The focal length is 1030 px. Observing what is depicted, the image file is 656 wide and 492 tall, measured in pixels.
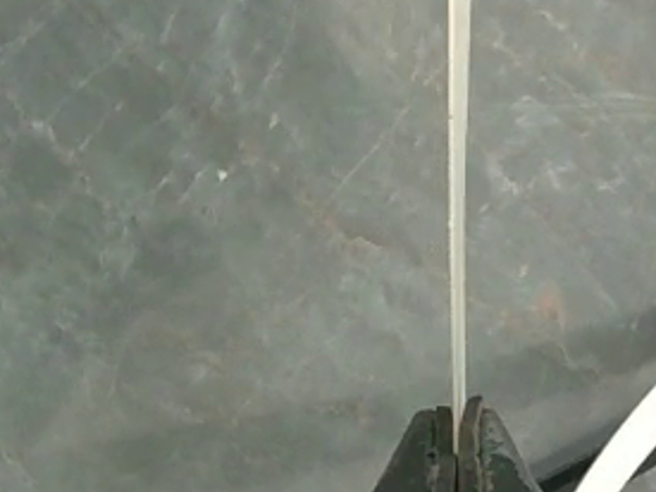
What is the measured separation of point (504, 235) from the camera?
0.391 metres

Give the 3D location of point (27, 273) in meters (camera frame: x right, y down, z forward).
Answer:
(-0.082, 0.008, 0.299)

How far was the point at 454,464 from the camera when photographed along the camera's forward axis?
0.115m

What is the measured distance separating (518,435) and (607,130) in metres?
0.129

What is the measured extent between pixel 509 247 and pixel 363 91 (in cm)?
8.8

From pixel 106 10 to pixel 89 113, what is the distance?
2.9cm

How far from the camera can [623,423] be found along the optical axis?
1.444ft

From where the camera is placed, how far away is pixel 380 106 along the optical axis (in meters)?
0.354

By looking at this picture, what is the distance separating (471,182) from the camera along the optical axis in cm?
37.9

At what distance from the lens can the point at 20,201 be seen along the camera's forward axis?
0.972 ft

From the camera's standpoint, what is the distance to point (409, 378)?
1.229 feet

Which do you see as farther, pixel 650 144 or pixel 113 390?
pixel 650 144

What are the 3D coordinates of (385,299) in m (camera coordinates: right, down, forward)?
(0.021, 0.019, 0.364)

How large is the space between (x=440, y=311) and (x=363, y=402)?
0.145 feet

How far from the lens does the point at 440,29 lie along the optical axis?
363 mm

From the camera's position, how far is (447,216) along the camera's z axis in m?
0.375

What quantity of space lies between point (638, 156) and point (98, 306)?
0.234m

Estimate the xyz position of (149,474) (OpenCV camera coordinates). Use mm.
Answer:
(-54, 71, 326)

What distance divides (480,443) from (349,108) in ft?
0.774
